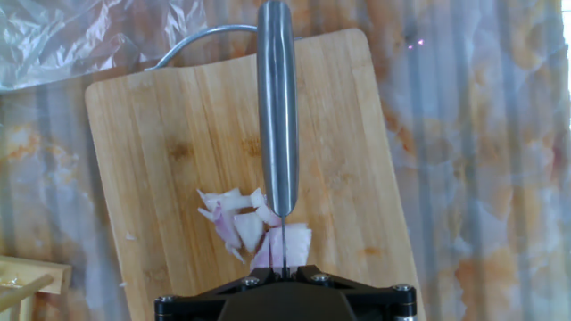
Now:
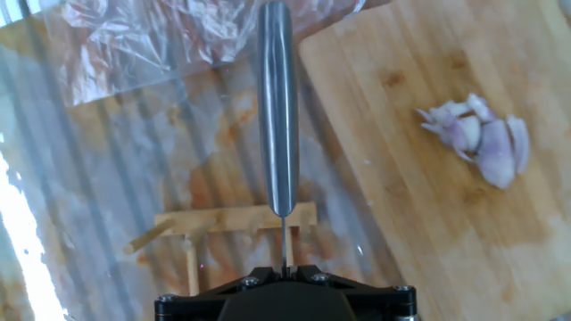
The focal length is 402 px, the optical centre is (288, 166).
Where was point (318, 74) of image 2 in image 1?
[99, 125]
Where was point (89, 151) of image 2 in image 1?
out of view
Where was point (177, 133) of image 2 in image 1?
out of view
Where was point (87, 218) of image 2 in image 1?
out of view
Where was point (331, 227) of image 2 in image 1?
[85, 298]
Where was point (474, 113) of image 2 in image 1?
[254, 210]
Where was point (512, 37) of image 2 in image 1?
[320, 135]
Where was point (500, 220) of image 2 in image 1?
out of view
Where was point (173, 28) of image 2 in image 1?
out of view
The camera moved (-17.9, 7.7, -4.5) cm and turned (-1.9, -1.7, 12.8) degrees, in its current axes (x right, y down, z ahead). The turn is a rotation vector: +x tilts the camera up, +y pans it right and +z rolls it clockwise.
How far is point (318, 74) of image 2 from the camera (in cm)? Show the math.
Same point in image 1: (99, 125)
Lens distortion: small
Without the rotation = (99, 125) rotated by (1.9, 1.7, -12.8) degrees = (107, 153)
Shift in x = 107 − 318 = -211 px
Pixels from centre = 107 − 288 = -181 px
Depth = (focal length × move right − pixels from centre × move ahead) / shift = (402 × (-17.9) − (-181) × (-4.5)) / (-211) = (-7195.8 − 814.5) / (-211) = -8010.3 / (-211) = 38.0 cm
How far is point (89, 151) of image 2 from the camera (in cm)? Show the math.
Same point in image 1: out of view, so can't triangulate
Depth ≈ 40.6 cm
